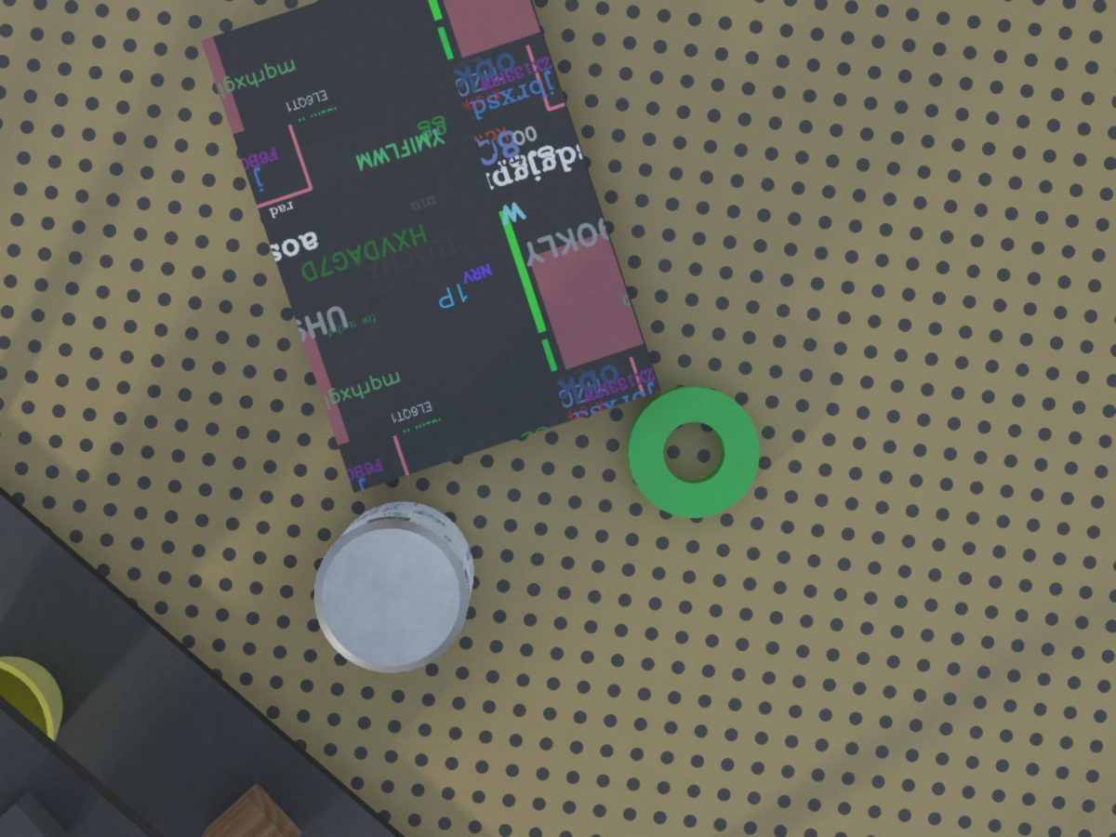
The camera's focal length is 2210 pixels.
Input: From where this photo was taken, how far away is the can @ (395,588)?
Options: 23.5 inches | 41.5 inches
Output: 41.5 inches
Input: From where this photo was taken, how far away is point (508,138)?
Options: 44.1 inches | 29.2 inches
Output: 44.1 inches
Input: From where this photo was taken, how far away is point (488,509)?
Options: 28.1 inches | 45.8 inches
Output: 45.8 inches
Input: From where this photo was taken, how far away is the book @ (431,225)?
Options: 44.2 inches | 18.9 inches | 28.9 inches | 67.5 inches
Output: 44.2 inches
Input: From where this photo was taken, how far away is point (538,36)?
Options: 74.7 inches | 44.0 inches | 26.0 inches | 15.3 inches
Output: 44.0 inches
